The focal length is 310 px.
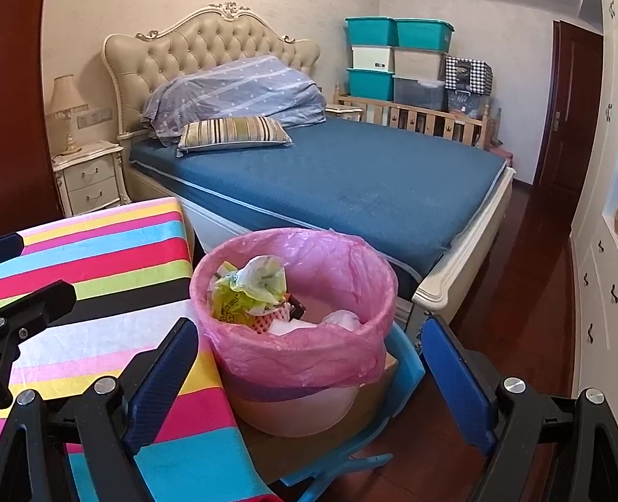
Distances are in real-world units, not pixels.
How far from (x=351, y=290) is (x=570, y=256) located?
7.689 feet

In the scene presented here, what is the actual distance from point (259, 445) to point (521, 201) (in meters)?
3.38

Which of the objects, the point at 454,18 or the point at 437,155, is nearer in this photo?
the point at 437,155

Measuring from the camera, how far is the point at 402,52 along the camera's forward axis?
2663mm

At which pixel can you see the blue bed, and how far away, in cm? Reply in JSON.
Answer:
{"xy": [360, 178], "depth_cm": 110.9}

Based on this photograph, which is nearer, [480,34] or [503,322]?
[503,322]

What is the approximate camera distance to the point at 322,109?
2.26 meters

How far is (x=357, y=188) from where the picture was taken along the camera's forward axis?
3.335 feet

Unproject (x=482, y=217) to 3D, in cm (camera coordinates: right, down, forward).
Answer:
(68.1, -12.8, 109.4)

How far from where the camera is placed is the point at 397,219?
82.9 cm

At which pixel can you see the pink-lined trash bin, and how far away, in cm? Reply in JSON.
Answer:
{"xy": [294, 310], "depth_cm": 42.0}

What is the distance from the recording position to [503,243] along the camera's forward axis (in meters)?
1.96

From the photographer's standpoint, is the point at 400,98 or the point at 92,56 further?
the point at 400,98

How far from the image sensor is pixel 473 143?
2.57 m

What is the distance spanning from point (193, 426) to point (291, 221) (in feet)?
2.56

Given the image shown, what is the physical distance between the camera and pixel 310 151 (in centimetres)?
141.6

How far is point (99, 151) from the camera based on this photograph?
1446 millimetres

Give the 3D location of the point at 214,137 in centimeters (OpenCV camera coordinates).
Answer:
(-44.4, -53.1, 135.8)

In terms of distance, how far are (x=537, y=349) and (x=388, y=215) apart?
106.5cm
